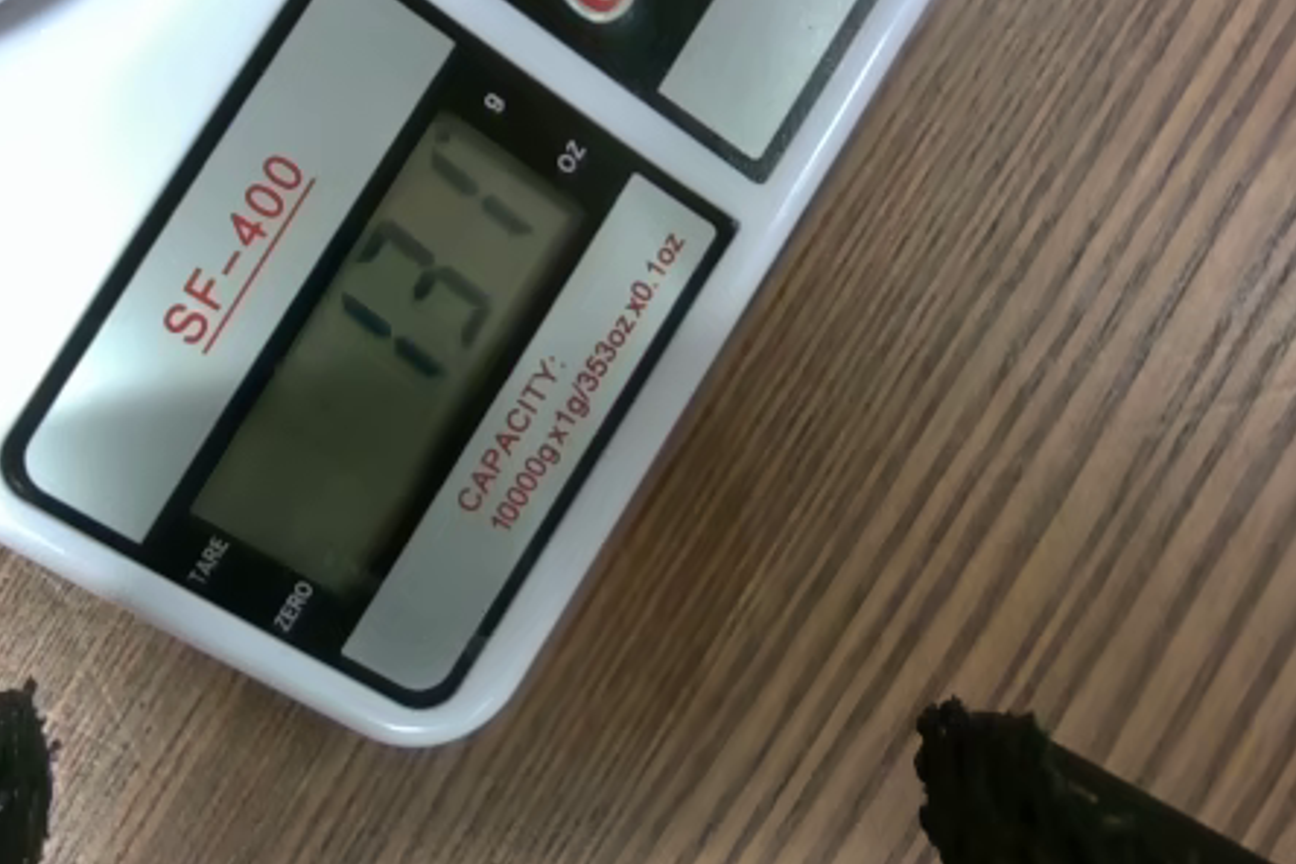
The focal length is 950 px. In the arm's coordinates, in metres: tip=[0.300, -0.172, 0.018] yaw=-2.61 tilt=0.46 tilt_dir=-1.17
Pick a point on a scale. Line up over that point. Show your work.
Scale: at (252, 270)
Where the gripper would land: (495, 709)
Offset right in the picture ~ -0.027 m
Offset up in the picture ~ 0.049 m
Picture right, in the arm's axes = (cos(yaw), sin(yaw)) = (cos(-2.61), sin(-2.61)) = (-0.862, -0.507)
Picture up, in the arm's axes = (-sin(yaw), cos(yaw)) = (0.507, -0.862)
Move = offset right * picture right + offset up * picture up = -0.027 * (-0.862, -0.507) + 0.049 * (0.507, -0.862) = (0.048, -0.029) m
Goal = tip + move = (0.300, -0.172) + (0.048, -0.029) = (0.348, -0.201) m
Length of the move = sqrt(0.048**2 + (-0.029)**2) = 0.056 m
Lined up already (within 0.02 m)? 0.056 >= 0.02, so no
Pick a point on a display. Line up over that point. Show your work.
Display: at (401, 351)
Where the gripper would land: (495, 709)
Offset right in the picture ~ -0.011 m
Offset up in the picture ~ 0.041 m
Picture right, in the arm's axes = (cos(yaw), sin(yaw)) = (cos(-2.61), sin(-2.61)) = (-0.862, -0.507)
Picture up, in the arm's axes = (-sin(yaw), cos(yaw)) = (0.507, -0.862)
Move = offset right * picture right + offset up * picture up = -0.011 * (-0.862, -0.507) + 0.041 * (0.507, -0.862) = (0.030, -0.030) m
Goal = tip + move = (0.300, -0.172) + (0.030, -0.030) = (0.330, -0.202) m
Length of the move = sqrt(0.030**2 + (-0.030)**2) = 0.042 m
Lined up already (within 0.02 m)? 0.042 >= 0.02, so no
